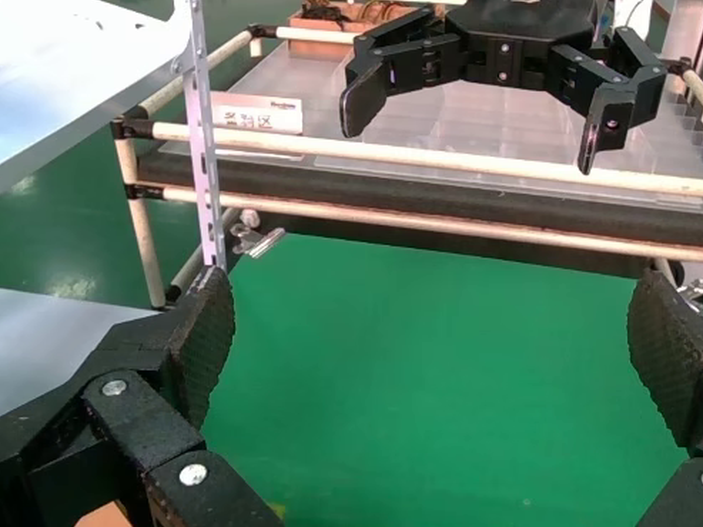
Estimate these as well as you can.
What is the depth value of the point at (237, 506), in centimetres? Estimated at 8 centimetres.
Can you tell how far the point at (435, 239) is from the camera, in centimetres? 106 centimetres from the camera.
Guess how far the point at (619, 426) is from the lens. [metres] Somewhere near 0.59 metres.
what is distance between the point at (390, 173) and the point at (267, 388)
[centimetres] roughly 55 centimetres
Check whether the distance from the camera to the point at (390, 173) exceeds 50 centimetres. yes
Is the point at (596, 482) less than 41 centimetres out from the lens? no
